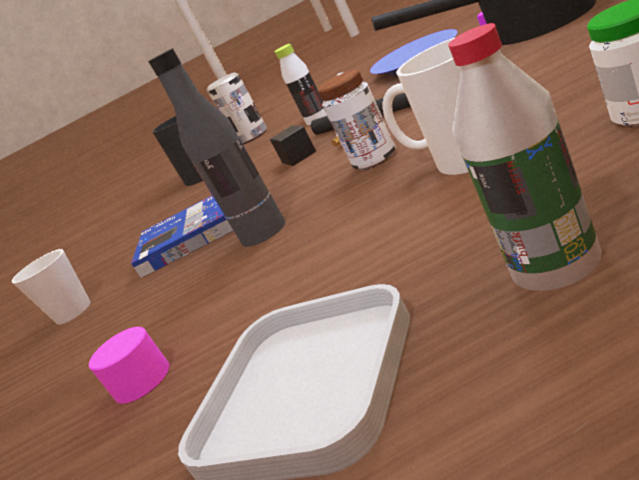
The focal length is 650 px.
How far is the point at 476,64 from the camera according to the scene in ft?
1.264

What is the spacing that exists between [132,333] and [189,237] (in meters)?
0.261

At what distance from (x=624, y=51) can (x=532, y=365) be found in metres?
0.310

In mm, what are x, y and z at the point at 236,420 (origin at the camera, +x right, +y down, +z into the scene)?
(-60, 130, 469)

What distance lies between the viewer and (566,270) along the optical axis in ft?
1.384

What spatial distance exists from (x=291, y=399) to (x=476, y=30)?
0.907ft

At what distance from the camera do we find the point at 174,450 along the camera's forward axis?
47.9 cm

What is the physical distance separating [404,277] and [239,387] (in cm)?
16.0

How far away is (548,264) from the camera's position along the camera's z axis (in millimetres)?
421

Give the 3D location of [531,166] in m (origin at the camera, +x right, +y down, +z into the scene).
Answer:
(0.130, -0.045, 0.391)

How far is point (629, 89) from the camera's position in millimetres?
550

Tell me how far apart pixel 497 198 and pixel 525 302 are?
77 millimetres

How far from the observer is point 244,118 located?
122.0 cm

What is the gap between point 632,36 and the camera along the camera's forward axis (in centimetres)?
53.0

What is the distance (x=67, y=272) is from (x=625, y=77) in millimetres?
668

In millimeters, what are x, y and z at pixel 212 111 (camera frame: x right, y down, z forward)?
(-117, -140, 713)

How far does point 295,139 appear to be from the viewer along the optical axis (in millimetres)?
959

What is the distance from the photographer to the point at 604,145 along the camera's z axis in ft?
1.872
